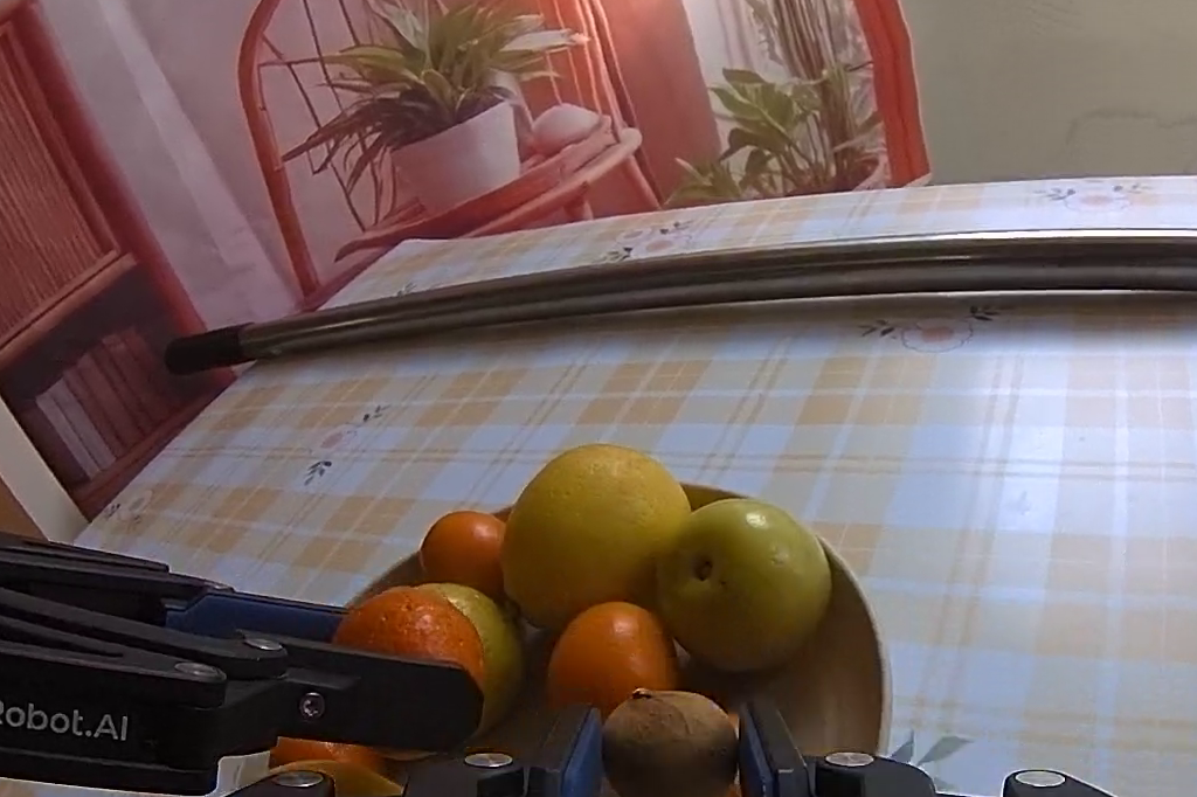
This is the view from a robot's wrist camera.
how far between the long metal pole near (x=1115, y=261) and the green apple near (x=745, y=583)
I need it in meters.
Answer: 0.240 meters.
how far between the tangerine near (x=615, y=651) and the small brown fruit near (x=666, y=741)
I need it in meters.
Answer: 0.096 meters.
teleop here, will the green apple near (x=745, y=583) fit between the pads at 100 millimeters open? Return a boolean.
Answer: True
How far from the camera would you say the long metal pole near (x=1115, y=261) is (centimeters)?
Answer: 32.8 centimeters.
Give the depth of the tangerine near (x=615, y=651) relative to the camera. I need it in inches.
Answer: 8.9 inches.
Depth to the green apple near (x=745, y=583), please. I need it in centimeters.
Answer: 22.0 centimeters.
